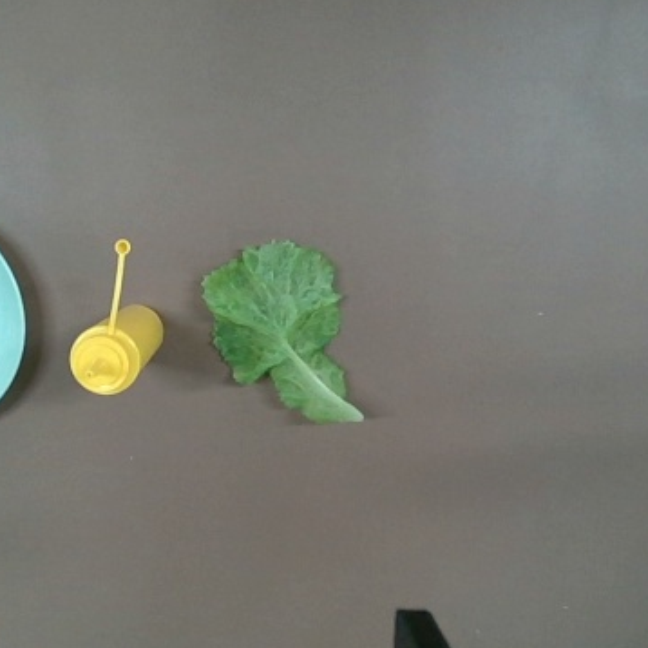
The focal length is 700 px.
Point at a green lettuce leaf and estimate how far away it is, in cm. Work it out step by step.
Position in the image: (270, 299)
Opposite edges: (261, 245), (293, 407)
Size in the image = √((293 - 261)² + (407 - 245)²) = 165 px
Actual size ≈ 14.0 cm
Depth = focal length · actual size / size in the image = 700 · 14.0 / 165 = 59.4 cm
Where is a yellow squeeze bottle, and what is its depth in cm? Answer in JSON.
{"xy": [111, 353], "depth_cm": 46.2}
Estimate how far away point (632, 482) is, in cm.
63.5
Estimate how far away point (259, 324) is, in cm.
59.1
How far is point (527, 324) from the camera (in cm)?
60.9
